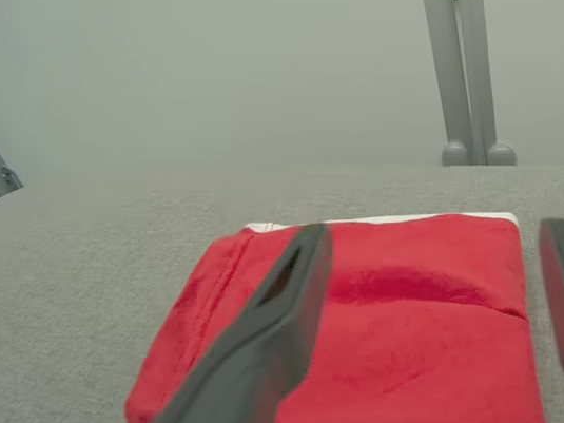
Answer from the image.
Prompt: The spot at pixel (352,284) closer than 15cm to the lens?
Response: No

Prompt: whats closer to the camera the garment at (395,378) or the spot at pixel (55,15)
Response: The garment at (395,378)

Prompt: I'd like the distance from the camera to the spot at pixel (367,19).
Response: 70.3cm

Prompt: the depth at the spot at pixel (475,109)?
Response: 68.4cm

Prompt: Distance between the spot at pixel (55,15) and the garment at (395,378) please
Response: 97.2cm

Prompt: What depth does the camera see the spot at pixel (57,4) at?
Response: 96.9cm

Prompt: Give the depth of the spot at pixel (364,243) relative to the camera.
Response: 27.7cm

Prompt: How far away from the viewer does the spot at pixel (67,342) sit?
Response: 36.7cm

